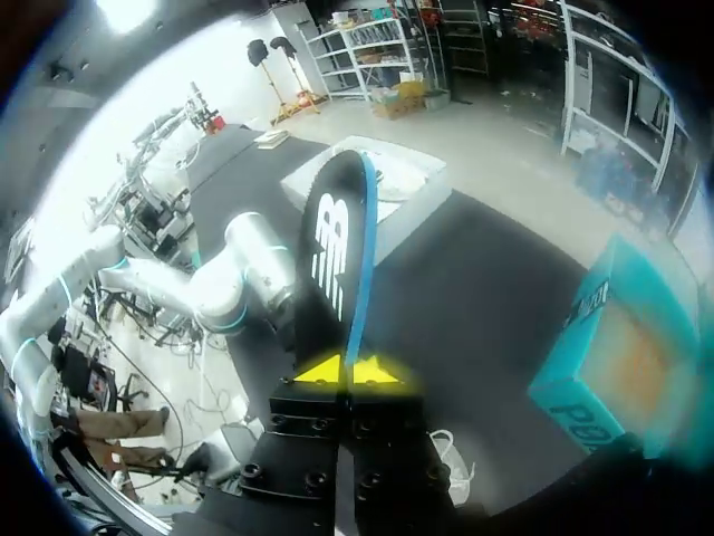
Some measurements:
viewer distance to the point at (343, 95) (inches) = 156
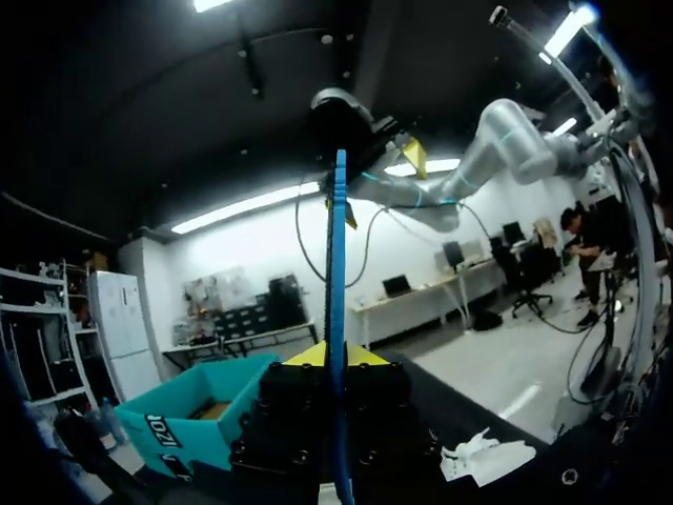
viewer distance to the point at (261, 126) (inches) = 95
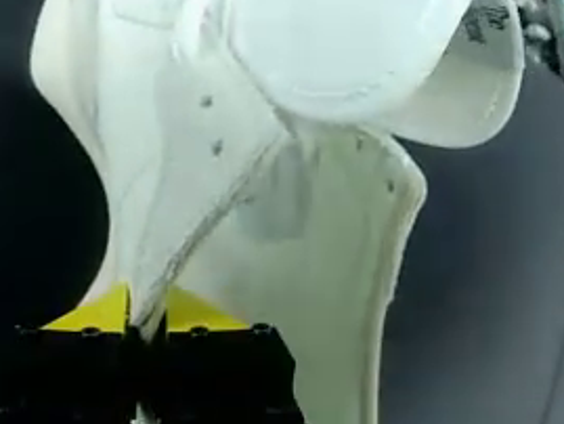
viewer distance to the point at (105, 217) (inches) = 9
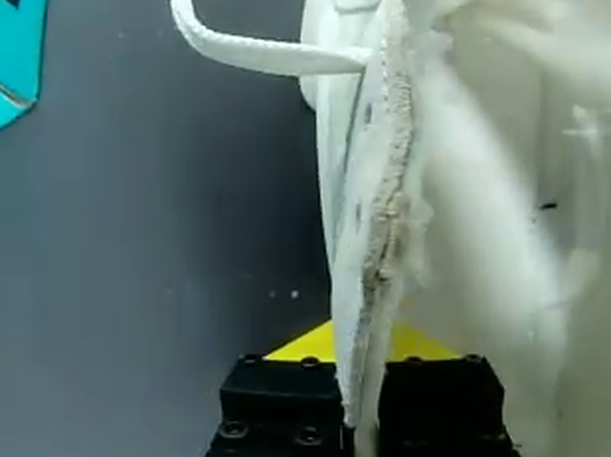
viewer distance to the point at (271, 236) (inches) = 6
